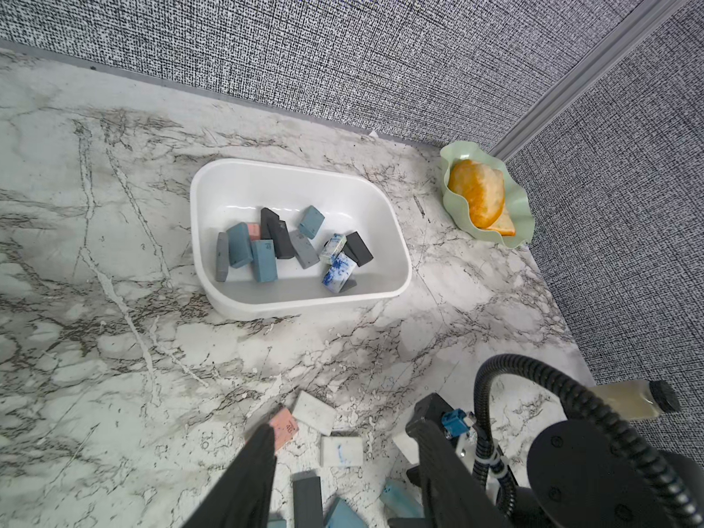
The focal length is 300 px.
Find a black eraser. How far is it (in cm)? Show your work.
Position in the image: (357, 251)
Edge pixels: (346, 235), (364, 263)
Size in pixels = sqrt((364 - 346)^2 + (263 - 235)^2) = 33 px
Physical size: about 4.4 cm
Distance from the camera = focal length * physical size / size in pixels = 300 * 4.4 / 33 = 40.0 cm
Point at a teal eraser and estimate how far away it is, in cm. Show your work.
Position in the image: (237, 233)
Edge pixels: (235, 225), (242, 265)
Size in pixels = sqrt((242 - 235)^2 + (265 - 225)^2) = 41 px
Physical size: about 4.5 cm
Distance from the camera = focal length * physical size / size in pixels = 300 * 4.5 / 41 = 32.9 cm
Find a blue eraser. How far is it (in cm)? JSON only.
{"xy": [263, 246], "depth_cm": 32.4}
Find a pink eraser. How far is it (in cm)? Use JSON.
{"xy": [284, 424], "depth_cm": 27.8}
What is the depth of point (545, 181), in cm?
67.5
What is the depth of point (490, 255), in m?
0.557
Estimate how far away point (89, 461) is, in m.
0.218
